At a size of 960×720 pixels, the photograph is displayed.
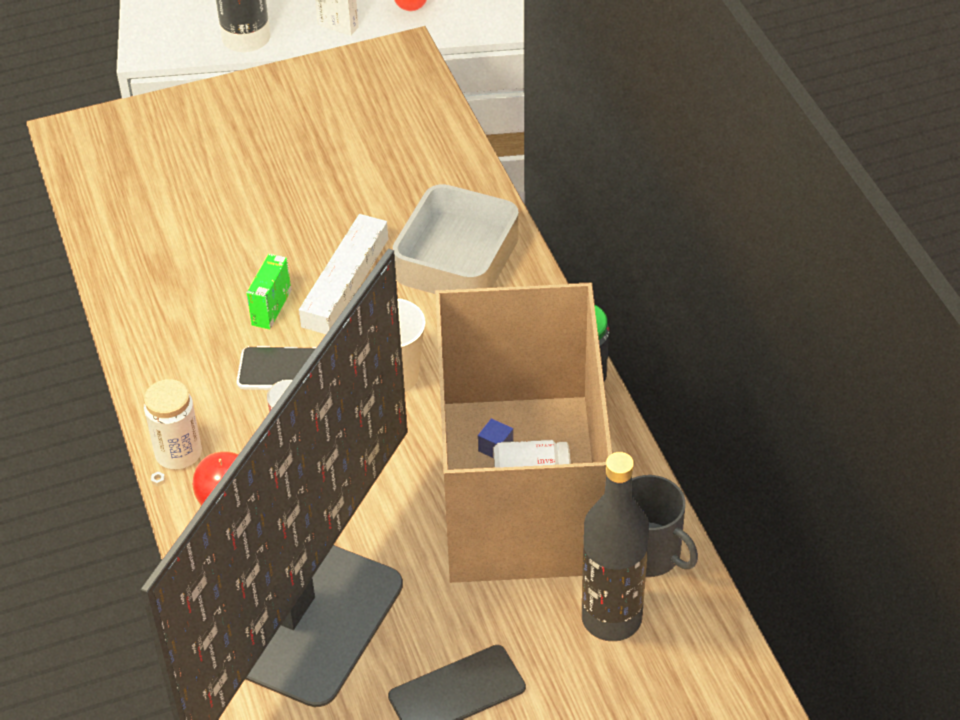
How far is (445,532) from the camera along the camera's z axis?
2493 mm

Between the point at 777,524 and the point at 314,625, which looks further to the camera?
the point at 777,524

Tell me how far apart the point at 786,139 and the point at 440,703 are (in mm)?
798

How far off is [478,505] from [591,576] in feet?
0.524

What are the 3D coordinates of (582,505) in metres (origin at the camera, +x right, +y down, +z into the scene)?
(0.124, 0.176, 2.335)

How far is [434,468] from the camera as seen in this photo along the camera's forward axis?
256.5 cm

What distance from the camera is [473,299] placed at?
2.487 metres

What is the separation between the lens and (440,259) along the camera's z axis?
282.4 cm

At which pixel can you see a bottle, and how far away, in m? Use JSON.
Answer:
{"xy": [614, 557], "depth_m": 2.248}

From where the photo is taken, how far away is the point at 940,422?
215.1 cm

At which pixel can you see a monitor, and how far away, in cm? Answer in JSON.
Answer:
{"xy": [283, 529], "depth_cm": 222.3}

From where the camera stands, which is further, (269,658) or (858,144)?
(858,144)

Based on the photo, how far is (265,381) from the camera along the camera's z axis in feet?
8.739

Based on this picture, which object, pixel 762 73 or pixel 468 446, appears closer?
pixel 762 73

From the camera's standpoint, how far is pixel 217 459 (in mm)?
2485

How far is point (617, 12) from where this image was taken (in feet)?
9.220

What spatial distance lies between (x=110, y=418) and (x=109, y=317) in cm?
80.8

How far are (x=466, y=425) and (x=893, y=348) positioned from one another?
638 mm

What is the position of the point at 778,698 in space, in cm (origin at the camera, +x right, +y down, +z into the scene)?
(35.7, 40.5, 231.7)
